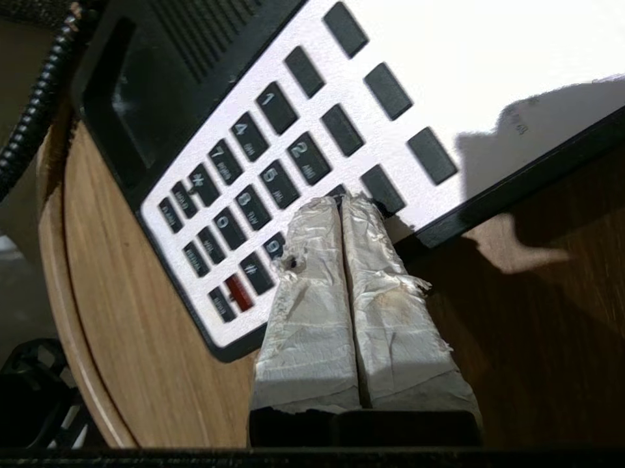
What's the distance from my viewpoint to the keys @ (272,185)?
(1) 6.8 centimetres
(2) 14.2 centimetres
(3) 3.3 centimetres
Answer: 2
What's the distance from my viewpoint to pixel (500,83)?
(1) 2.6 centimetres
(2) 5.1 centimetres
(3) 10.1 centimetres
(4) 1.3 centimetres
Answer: 3
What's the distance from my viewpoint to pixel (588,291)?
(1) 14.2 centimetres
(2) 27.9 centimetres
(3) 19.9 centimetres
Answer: 1
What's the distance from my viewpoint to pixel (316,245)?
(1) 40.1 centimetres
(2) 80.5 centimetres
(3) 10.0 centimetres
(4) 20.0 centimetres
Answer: 3
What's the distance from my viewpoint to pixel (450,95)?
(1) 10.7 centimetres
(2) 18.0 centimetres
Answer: 1
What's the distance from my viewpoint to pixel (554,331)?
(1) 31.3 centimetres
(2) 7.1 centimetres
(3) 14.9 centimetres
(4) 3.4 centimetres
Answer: 3
